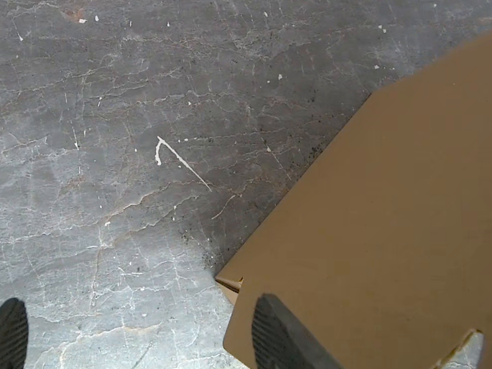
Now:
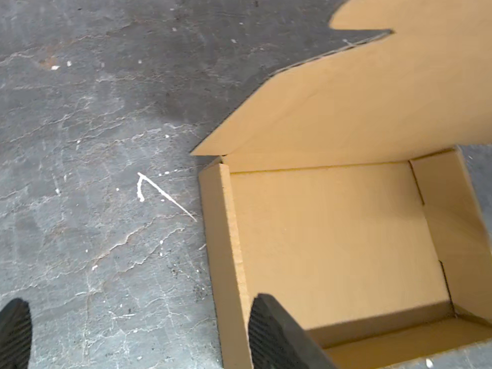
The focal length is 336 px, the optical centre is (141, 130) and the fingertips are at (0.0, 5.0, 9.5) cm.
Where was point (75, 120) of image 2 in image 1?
[98, 77]
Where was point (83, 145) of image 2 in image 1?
[104, 102]
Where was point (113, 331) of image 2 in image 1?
[120, 287]
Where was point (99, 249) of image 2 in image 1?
[113, 206]
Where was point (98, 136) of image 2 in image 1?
[120, 95]
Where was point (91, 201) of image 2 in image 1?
[108, 159]
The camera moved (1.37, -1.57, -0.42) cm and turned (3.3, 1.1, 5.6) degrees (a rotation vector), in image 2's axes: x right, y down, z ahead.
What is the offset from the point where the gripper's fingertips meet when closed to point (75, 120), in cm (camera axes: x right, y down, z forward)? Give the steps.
Match in image 1: (98, 77)
Lens distortion: small, but non-square pixels can throw off triangulation
Depth ≈ 31.9 cm
Right of the camera ≈ -6.3 cm
Down from the camera ≈ -0.8 cm
From the fingertips = (right, down, depth) - fingertips = (-6.3, -0.8, 31.9) - (0.0, 5.0, 9.5) = (-6.3, -5.8, 22.4) cm
Is that point where the fingertips would close? no
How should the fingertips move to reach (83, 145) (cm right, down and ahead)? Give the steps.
Match in image 1: (104, 102)
Lens distortion: small, but non-square pixels can throw off triangulation
Depth ≈ 31.4 cm
Right of the camera = (x - centre x) * depth / focal length = (83 - 141) * 31.4 / 336 = -5.4 cm
Down from the camera = (y - centre y) * depth / focal length = (145 - 130) * 31.4 / 336 = 1.4 cm
From the fingertips = (right, down, depth) - fingertips = (-5.4, 1.4, 31.4) - (0.0, 5.0, 9.5) = (-5.4, -3.6, 21.9) cm
Is that point where the fingertips would close? no
